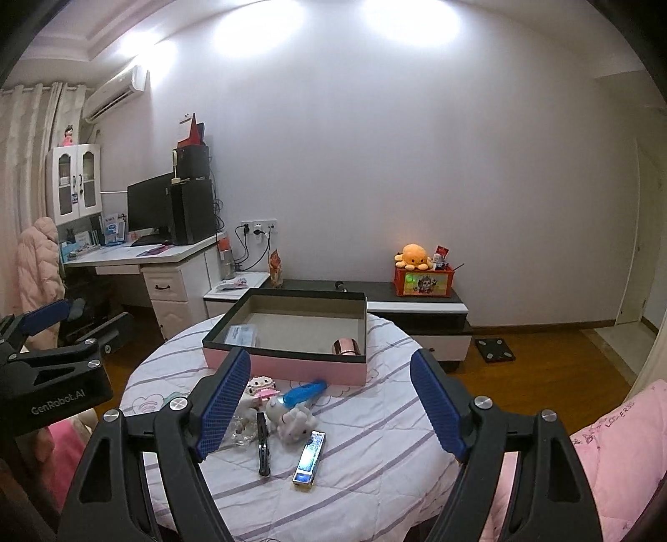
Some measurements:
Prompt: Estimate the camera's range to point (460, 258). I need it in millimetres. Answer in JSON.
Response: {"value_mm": 1496}

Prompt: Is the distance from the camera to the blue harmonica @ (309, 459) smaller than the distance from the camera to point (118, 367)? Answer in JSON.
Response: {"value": true}

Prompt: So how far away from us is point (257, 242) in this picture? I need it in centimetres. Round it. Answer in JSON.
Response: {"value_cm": 160}

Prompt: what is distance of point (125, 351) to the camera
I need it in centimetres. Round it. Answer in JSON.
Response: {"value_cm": 147}

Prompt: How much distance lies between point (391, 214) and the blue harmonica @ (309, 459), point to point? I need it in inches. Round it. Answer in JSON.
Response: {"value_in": 56}

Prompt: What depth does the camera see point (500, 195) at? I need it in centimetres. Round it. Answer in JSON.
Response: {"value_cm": 131}

